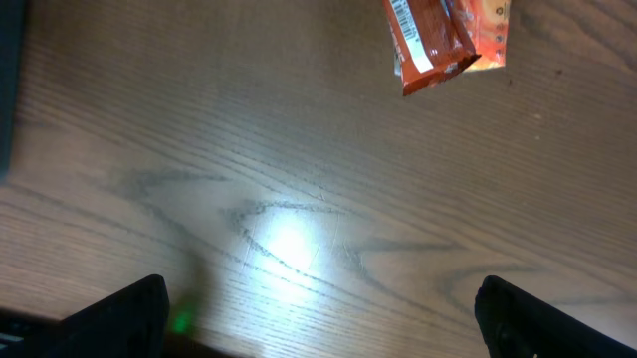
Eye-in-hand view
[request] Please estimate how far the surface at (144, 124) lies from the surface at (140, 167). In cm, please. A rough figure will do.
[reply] Best guess: 4 centimeters.
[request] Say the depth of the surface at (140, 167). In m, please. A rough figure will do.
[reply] About 0.27 meters from the camera.
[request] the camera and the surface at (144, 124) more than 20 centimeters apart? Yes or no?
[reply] yes
